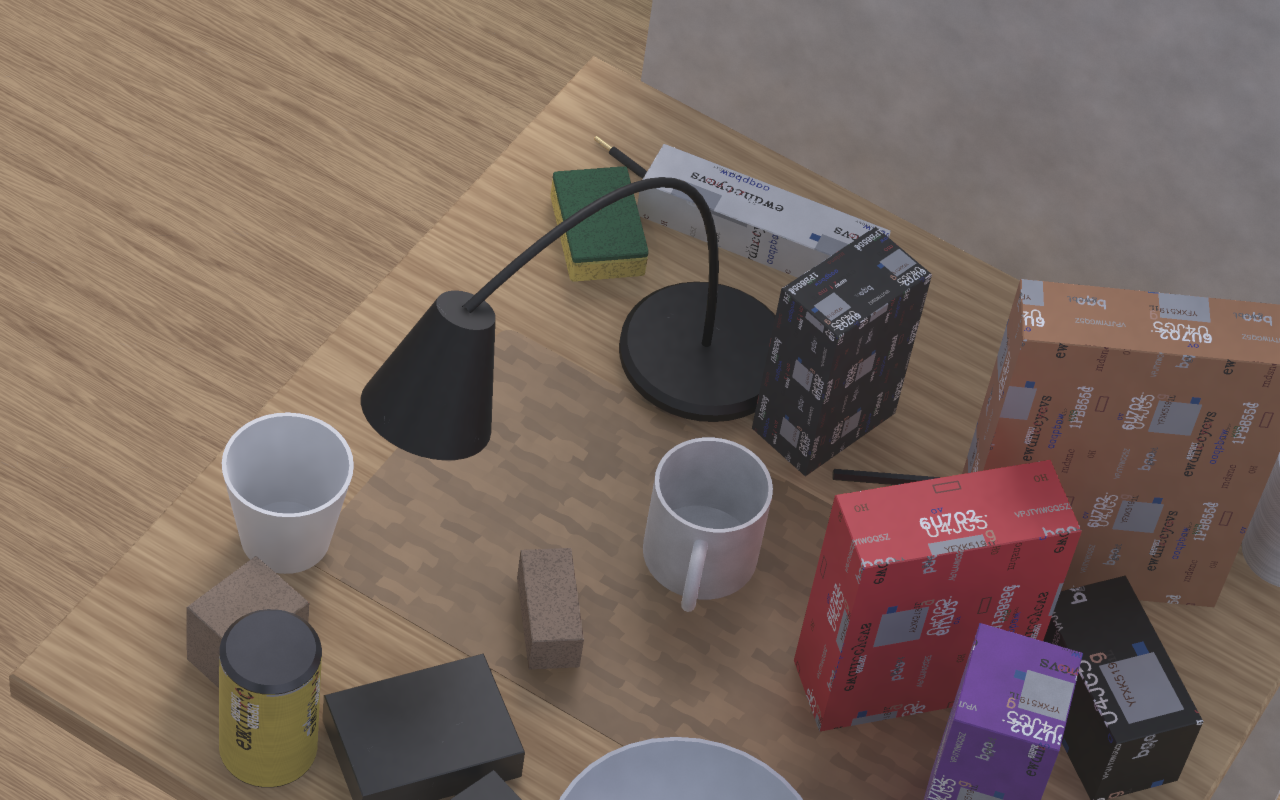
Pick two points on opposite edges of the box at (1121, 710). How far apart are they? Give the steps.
True size ≈ 14.9 cm
Edges: (1062, 591), (1159, 785)
Size in pixels = √((1159 - 1062)² + (785 - 591)²) = 217 px
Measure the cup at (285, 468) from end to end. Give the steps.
True size ≈ 10.4 cm
Edges: (257, 556), (303, 414)
Size in pixels = √((303 - 257)² + (556 - 414)²) = 149 px
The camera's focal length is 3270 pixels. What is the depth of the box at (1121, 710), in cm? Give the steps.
Depth = focal length · true size / size in pixels = 3270 · 14.9 / 217 = 224.5 cm
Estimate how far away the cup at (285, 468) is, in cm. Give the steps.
Depth = focal length · true size / size in pixels = 3270 · 10.4 / 149 = 228.2 cm
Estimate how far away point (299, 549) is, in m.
2.265
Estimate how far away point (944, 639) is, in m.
2.205
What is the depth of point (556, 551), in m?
2.287
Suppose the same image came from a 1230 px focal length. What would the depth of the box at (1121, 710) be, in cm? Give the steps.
Depth = focal length · true size / size in pixels = 1230 · 14.9 / 217 = 84.5 cm
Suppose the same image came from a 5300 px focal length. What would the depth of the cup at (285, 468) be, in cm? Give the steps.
Depth = focal length · true size / size in pixels = 5300 · 10.4 / 149 = 369.9 cm
